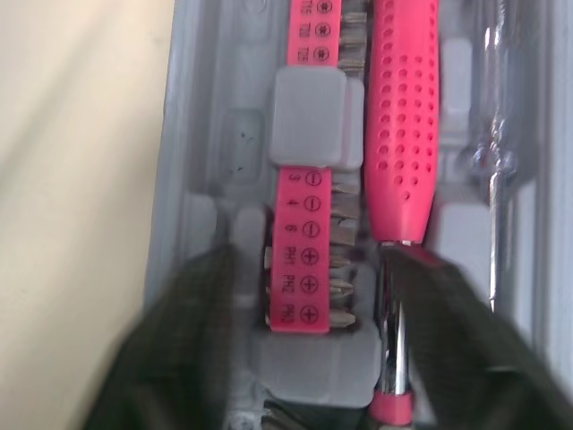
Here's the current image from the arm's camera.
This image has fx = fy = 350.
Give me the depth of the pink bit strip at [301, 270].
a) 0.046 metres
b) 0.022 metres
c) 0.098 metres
c
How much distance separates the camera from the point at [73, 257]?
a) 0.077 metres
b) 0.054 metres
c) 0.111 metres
c
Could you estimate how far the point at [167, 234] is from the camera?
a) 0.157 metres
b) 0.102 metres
b
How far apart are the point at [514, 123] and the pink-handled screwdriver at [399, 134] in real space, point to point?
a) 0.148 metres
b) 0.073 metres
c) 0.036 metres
c
